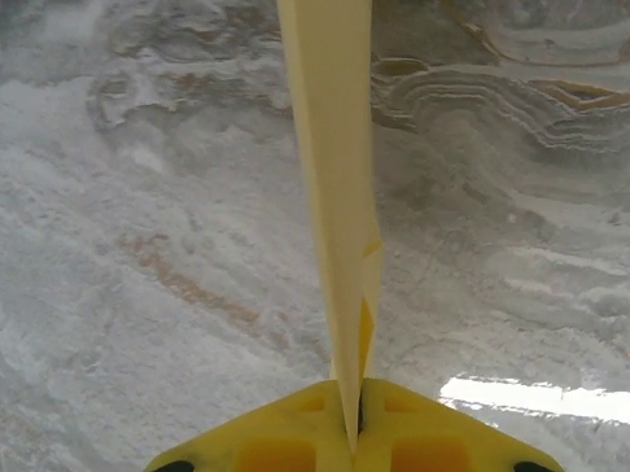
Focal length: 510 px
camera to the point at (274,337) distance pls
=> 19.4 cm
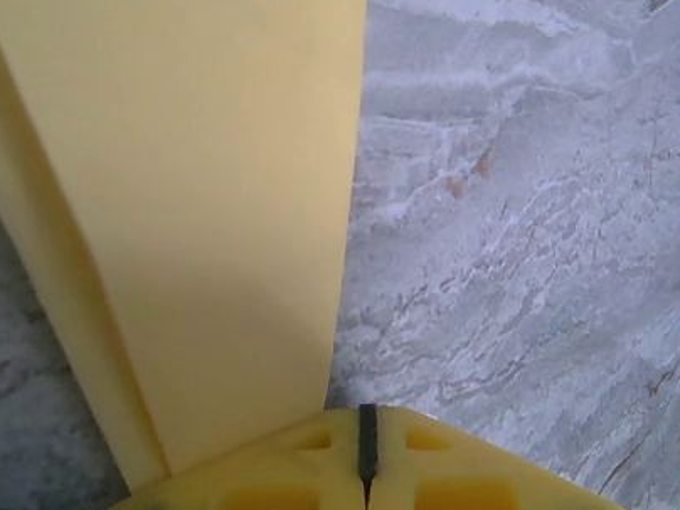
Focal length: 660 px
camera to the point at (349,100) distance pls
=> 7.7 cm
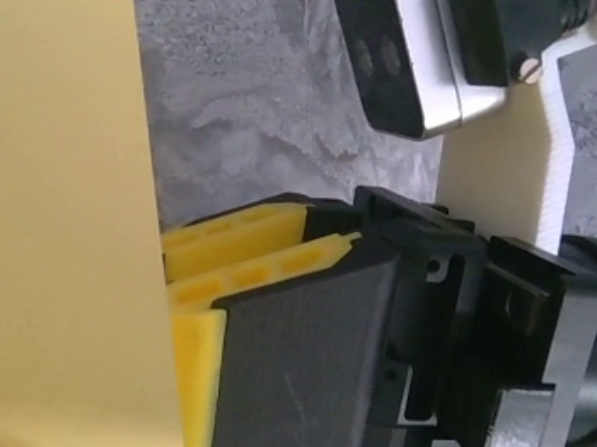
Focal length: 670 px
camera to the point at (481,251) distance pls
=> 14.8 cm
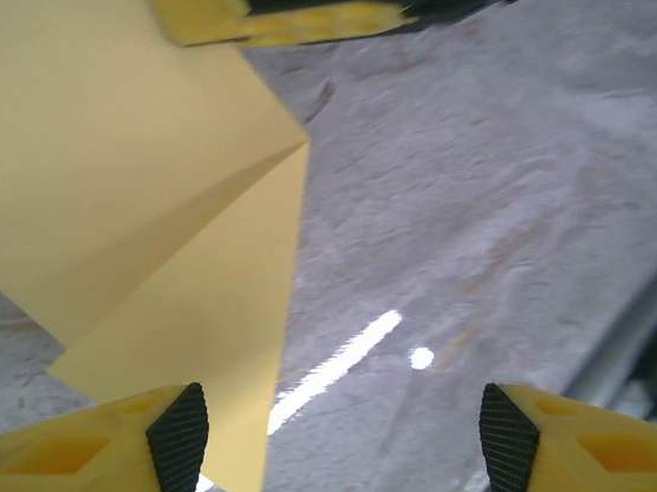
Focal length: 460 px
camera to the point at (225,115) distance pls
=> 13.4 cm
